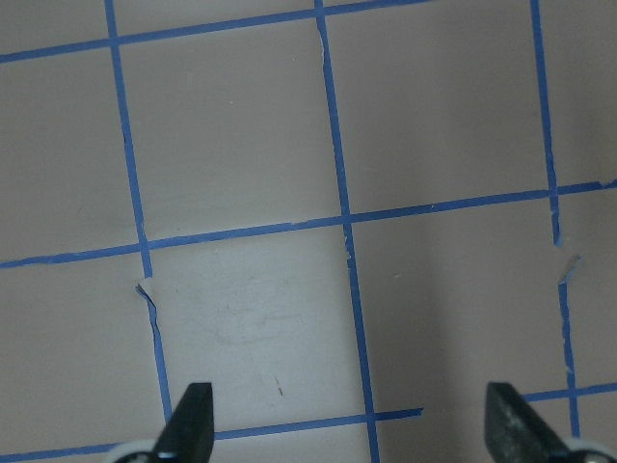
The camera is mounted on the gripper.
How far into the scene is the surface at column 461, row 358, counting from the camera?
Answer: ~52.9 cm.
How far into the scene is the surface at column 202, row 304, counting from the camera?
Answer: ~52.9 cm.
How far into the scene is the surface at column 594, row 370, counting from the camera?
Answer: ~52.7 cm.
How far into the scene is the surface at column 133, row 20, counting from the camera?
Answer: ~51.2 cm.
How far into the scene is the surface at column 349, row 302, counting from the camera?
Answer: ~52.6 cm.
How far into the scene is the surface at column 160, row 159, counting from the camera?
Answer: ~52.0 cm.
